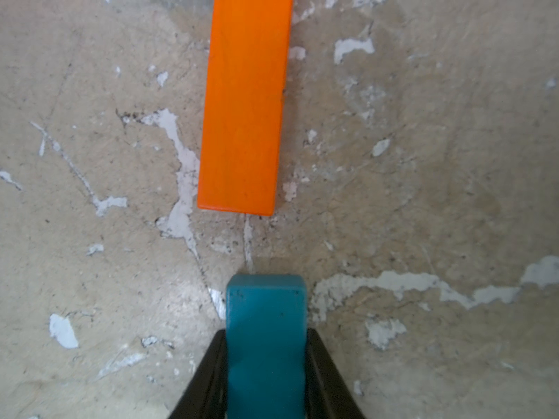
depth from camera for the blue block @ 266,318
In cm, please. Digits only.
8.4
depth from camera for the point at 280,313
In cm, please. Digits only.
8.4
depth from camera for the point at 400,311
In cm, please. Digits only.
9.9
